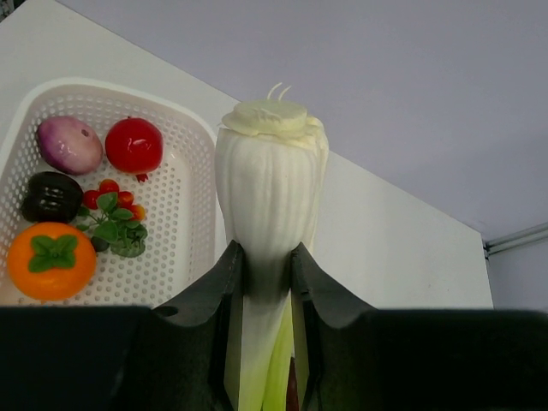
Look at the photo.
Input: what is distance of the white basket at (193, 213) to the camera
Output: 19.4 in.
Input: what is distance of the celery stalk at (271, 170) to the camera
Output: 4.6 in.
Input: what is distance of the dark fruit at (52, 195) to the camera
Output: 14.8 in.
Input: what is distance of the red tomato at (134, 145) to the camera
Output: 17.2 in.
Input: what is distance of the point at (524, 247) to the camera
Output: 33.9 in.
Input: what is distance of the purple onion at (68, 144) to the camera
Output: 15.7 in.
